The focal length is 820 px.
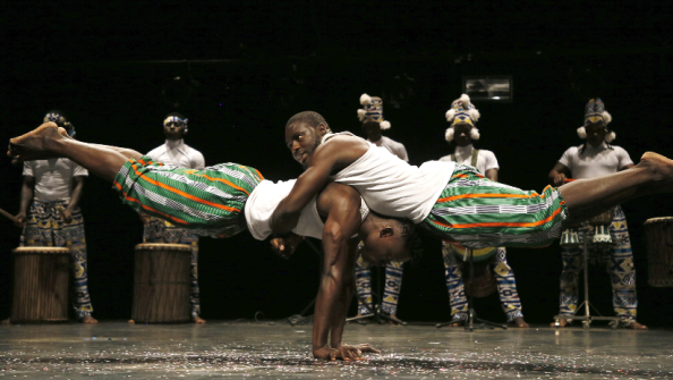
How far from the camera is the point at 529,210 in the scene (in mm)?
3366

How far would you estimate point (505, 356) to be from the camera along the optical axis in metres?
3.57

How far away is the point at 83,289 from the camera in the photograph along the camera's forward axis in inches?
269

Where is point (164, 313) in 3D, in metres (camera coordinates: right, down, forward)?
(-1.41, 1.01, 6.74)

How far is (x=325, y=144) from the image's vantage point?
3285mm

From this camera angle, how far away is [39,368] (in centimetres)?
298

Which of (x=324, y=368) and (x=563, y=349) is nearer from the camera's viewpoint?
(x=324, y=368)

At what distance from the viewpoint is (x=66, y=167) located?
6.81 m

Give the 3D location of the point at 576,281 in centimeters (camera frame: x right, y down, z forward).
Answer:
(184, 70, 627)

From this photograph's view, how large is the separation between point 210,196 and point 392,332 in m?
2.17

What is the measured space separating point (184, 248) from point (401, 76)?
2434mm

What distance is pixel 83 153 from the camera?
12.2ft

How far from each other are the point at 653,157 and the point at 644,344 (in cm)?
148

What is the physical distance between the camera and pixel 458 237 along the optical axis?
345 centimetres

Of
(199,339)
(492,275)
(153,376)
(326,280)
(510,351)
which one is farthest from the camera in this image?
(492,275)

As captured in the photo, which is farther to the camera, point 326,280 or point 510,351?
point 510,351

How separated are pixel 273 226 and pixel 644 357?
5.66 ft

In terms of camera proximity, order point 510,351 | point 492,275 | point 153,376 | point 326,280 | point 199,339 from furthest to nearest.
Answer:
point 492,275
point 199,339
point 510,351
point 326,280
point 153,376

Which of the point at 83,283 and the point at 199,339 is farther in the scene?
the point at 83,283

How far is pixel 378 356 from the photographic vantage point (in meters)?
3.49

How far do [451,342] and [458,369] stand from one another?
1.55 m

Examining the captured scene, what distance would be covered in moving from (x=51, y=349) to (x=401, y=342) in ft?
5.93

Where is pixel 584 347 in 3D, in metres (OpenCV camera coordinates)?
(1.25, 0.80, 4.12)
